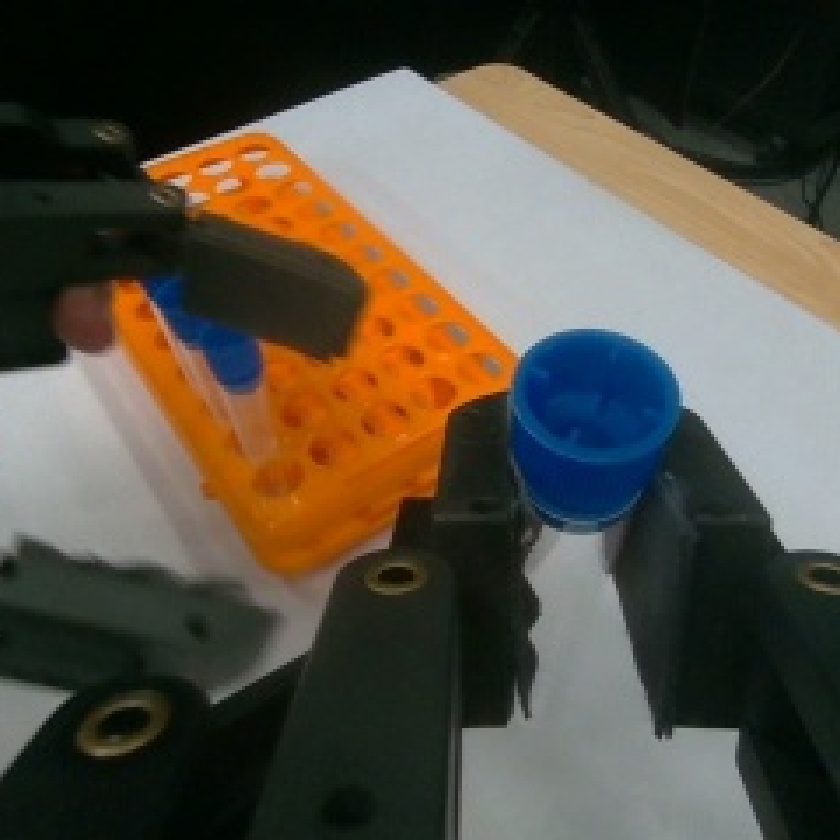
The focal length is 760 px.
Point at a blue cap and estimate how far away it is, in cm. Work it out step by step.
Location: (593, 397)
Edge pixels: (595, 330), (595, 530)
Size in the image = 530 − 330 = 200 px
True size ≈ 2.3 cm
Depth = focal length × true size / size in the image = 760 × 2.3 / 200 = 8.7 cm
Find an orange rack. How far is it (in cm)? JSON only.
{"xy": [362, 407], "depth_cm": 29.2}
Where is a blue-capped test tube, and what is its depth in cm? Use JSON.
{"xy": [253, 425], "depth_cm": 24.1}
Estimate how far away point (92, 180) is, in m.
0.17
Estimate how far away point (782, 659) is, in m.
0.06
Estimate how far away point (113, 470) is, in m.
0.33
